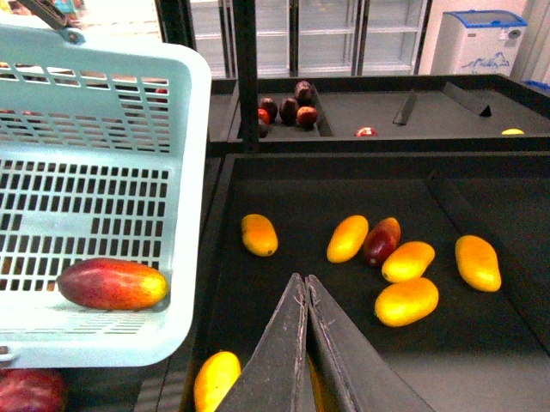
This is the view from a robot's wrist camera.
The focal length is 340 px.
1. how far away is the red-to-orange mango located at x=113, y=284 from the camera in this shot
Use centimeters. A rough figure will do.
37 cm.
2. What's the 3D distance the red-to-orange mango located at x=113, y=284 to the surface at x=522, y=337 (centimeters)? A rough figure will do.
59 cm.
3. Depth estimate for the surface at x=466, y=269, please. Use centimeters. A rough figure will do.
61 cm.
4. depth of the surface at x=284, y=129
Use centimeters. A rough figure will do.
118 cm.
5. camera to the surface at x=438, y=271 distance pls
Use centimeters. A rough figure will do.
64 cm.
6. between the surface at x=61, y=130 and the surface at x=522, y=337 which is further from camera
The surface at x=522, y=337.
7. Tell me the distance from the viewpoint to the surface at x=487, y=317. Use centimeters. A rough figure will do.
56 cm.
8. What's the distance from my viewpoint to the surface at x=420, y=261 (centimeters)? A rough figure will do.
62 cm.
